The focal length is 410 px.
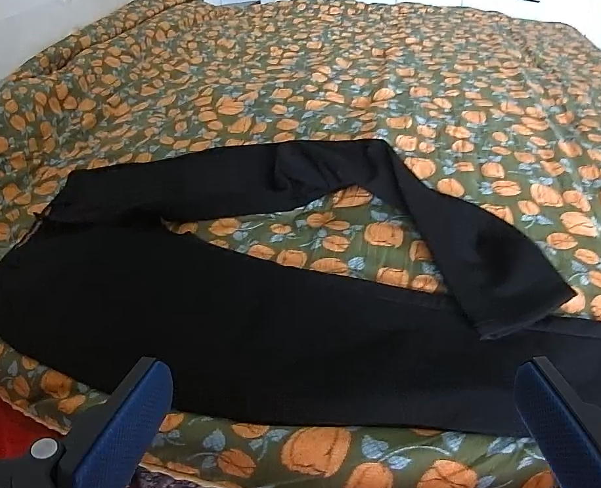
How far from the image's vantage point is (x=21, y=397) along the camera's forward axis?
0.449m

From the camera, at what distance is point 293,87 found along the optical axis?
3.391ft

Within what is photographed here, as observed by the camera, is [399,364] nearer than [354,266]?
Yes

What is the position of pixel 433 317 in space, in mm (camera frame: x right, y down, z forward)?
(139, 79, 407)

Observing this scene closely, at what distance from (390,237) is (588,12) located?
3164 mm

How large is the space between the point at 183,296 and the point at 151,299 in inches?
1.74

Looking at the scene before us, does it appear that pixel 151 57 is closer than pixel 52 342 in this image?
No

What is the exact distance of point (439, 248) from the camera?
0.471m

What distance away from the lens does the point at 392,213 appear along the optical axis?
1.818ft

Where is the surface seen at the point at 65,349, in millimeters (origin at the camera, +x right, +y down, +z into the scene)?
(-307, 135, 447)

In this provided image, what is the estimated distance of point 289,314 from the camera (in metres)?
0.431

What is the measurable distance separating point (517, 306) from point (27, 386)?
25.07 inches

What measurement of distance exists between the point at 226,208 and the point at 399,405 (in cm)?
39.2

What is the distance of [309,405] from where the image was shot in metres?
0.356

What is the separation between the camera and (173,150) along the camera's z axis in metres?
0.822

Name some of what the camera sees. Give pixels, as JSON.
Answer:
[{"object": "cream headboard", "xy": [7, 16]}]

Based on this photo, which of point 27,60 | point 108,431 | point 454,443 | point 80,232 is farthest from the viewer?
point 27,60

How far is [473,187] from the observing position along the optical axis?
60.2 centimetres
